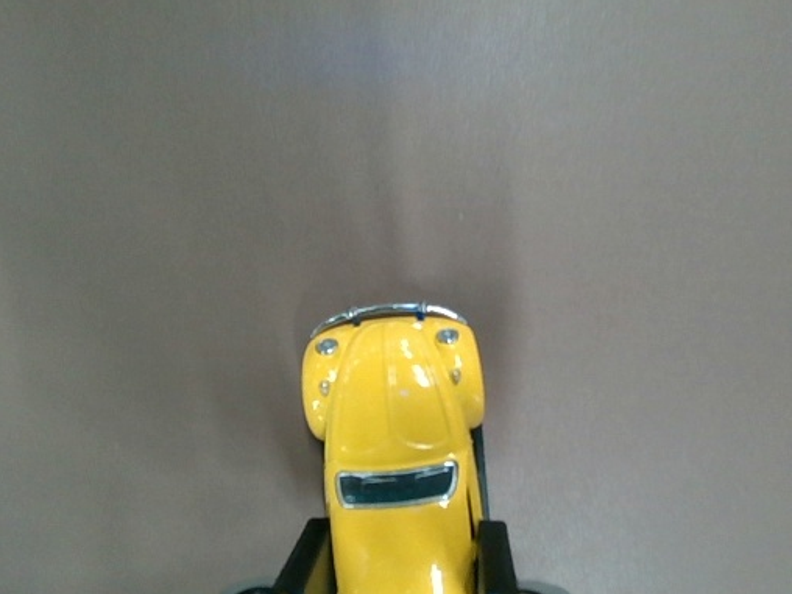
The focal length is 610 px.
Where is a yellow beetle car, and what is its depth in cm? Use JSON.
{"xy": [392, 384], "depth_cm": 13.8}
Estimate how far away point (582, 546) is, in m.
0.177
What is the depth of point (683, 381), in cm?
17.1
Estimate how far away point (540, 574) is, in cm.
17.8
